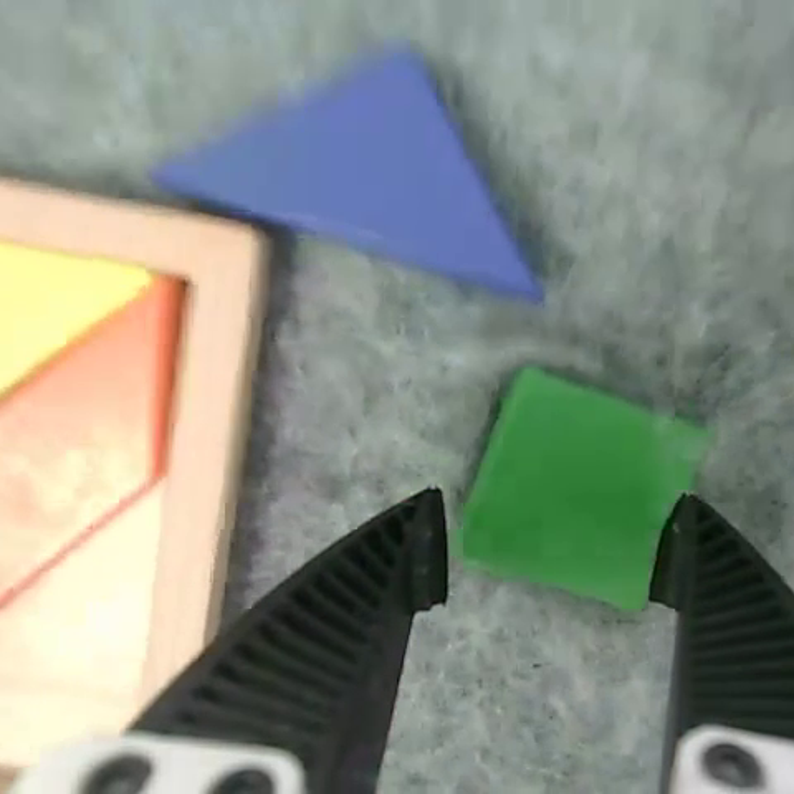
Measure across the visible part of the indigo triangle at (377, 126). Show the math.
True size ≈ 3.4 cm
Edges: (344, 241), (402, 44)
Apparent size = √((402 - 344)² + (241 - 44)²) = 205 px
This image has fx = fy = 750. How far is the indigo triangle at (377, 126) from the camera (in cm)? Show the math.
Depth = focal length · true size / apparent size = 750 · 3.4 / 205 = 12.4 cm
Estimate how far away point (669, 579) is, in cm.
11.5
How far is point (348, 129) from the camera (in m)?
0.128
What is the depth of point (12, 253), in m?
0.130
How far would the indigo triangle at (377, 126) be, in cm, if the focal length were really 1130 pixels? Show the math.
Depth = focal length · true size / apparent size = 1130 · 3.4 / 205 = 18.7 cm
